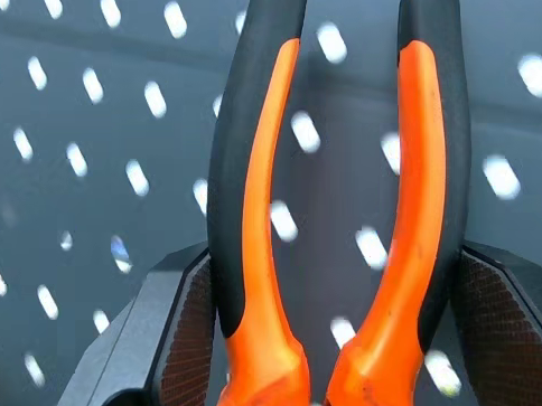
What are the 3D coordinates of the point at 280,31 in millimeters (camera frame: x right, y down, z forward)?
(2, -33, 86)

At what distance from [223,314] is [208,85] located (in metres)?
0.068

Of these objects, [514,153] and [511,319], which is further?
[514,153]

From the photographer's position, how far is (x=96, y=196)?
0.136m

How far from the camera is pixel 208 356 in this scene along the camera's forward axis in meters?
0.084

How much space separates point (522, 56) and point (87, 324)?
14.0 cm

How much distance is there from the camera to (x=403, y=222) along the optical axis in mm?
84

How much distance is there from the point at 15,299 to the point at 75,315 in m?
0.026

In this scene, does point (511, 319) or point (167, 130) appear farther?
point (167, 130)

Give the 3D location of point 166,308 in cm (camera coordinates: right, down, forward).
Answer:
(-1.7, 1.7, 7.0)

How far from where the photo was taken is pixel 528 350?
0.211 ft

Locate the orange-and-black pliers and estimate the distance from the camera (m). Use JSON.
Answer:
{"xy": [258, 225], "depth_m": 0.082}

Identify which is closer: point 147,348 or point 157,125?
point 147,348

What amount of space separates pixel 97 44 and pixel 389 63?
0.289ft

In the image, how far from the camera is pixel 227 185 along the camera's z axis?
0.082m

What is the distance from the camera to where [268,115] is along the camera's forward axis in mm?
84

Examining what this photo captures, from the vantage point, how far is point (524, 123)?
97 mm

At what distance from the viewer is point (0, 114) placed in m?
0.150
